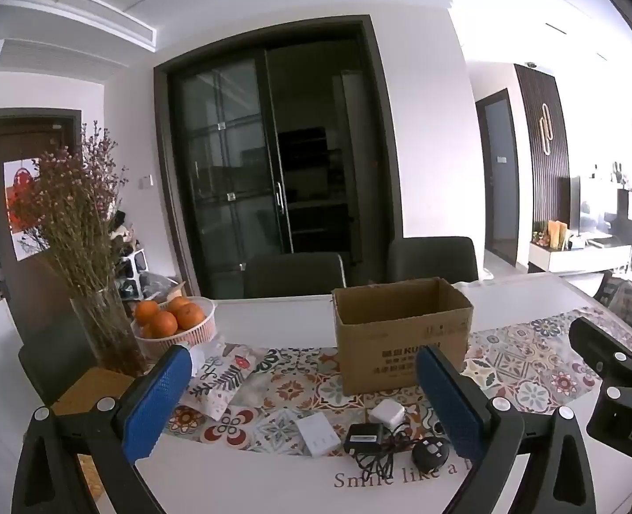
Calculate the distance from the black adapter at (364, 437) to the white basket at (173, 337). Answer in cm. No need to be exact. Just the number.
47
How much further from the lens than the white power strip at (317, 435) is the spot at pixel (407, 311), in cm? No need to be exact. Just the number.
20
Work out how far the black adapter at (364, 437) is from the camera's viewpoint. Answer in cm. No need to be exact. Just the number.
32
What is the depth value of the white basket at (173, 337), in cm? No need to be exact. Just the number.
55
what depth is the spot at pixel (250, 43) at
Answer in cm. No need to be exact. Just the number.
138
